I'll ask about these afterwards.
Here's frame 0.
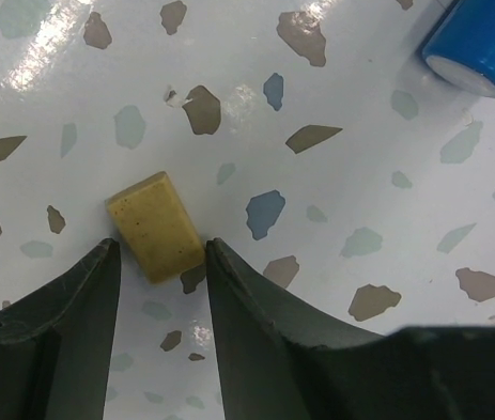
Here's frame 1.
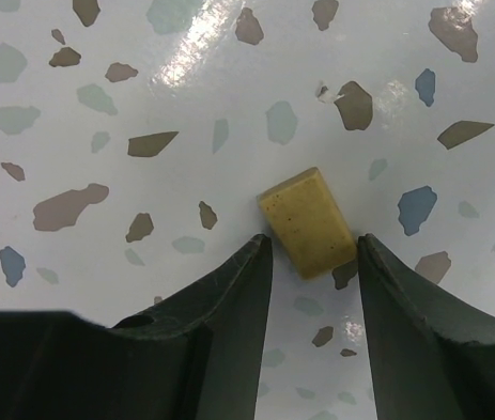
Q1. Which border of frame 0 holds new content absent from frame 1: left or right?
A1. right

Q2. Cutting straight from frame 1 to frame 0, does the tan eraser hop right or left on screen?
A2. left

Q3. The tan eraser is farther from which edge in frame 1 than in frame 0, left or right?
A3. left

